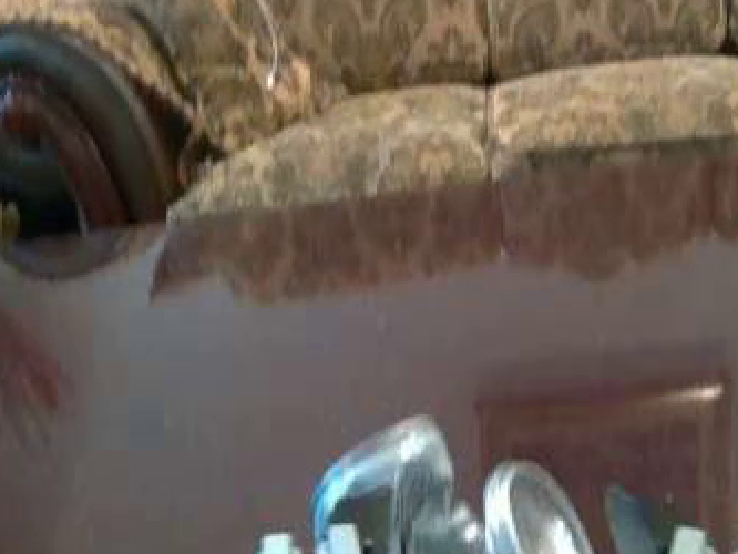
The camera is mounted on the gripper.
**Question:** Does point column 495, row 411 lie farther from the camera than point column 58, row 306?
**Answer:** no

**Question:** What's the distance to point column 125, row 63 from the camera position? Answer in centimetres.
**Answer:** 120.7 cm

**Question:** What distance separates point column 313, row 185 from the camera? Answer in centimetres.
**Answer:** 113.3 cm

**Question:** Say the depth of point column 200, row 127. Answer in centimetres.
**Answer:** 126.6 cm

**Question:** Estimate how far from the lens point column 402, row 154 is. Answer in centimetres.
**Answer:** 113.8 cm

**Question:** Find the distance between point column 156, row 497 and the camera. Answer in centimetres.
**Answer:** 35.1 cm

